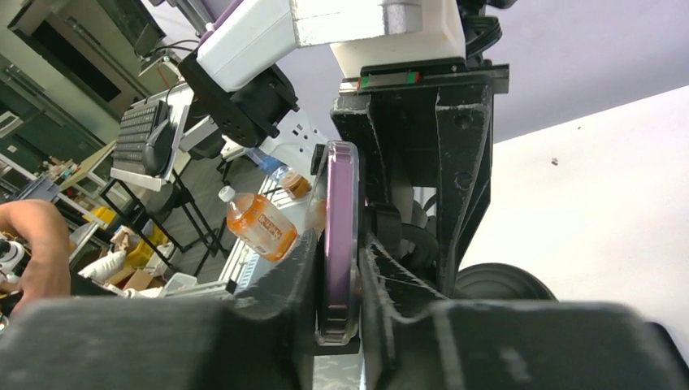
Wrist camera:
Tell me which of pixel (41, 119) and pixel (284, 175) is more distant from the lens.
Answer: pixel (41, 119)
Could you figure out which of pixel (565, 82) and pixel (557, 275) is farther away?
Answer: pixel (565, 82)
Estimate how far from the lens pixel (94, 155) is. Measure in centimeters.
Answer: 409.9 centimetres
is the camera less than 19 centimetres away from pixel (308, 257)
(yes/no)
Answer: yes
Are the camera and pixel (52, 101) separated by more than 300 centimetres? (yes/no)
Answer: yes
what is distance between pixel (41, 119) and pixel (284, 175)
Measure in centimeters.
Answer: 474.9 centimetres
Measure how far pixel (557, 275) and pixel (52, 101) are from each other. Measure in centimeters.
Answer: 544.1 centimetres
